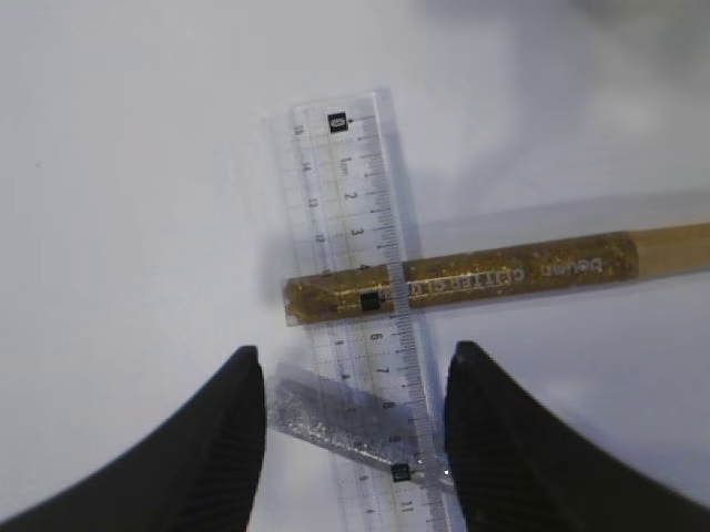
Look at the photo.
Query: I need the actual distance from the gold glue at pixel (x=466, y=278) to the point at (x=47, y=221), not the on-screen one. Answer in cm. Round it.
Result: 13 centimetres
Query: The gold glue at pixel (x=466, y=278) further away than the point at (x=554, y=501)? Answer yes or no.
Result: Yes
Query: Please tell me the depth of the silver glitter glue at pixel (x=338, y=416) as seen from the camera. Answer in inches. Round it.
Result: 6 inches
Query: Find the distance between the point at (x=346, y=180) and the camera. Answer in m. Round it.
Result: 0.15 metres
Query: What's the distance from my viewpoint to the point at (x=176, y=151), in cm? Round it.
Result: 16 centimetres
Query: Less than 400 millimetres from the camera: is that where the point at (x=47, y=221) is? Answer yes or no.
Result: Yes
